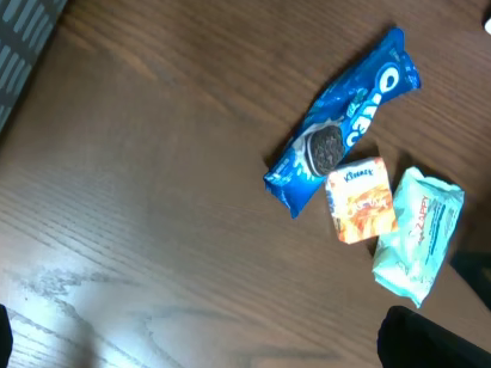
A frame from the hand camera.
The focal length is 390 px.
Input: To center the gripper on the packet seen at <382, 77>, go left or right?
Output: right
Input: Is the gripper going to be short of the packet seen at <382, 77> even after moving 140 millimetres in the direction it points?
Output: Yes.
